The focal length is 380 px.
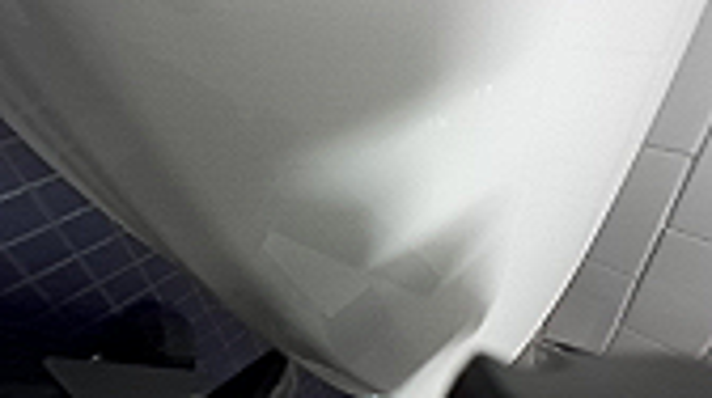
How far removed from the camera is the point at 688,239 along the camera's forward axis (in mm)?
355

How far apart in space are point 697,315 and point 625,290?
0.206ft

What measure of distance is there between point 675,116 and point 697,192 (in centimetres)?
7.3

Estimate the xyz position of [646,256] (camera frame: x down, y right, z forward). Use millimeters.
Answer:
(49, 307, 389)

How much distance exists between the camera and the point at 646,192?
0.36 m

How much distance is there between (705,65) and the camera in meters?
0.29

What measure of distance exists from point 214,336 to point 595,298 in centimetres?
58.9

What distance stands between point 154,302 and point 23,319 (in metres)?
0.15

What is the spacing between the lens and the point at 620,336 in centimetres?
45.5

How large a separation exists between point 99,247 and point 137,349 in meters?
0.14

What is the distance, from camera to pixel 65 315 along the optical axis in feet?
1.58

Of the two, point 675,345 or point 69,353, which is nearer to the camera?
point 675,345

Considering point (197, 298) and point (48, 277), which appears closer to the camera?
point (48, 277)

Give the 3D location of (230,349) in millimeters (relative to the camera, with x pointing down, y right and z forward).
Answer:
(262, -222, 707)

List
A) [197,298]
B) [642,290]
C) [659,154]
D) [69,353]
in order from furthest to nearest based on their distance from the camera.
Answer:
1. [197,298]
2. [69,353]
3. [642,290]
4. [659,154]

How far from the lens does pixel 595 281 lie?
44.6cm

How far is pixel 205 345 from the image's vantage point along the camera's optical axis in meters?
0.66

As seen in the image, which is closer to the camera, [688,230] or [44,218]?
[688,230]

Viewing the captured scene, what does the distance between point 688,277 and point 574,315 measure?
5.77 inches

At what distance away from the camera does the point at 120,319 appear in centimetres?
53.4

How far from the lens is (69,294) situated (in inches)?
18.75

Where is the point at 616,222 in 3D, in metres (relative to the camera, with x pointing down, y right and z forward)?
(0.014, 0.281, 0.397)

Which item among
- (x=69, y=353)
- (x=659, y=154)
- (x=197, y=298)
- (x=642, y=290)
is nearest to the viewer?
(x=659, y=154)
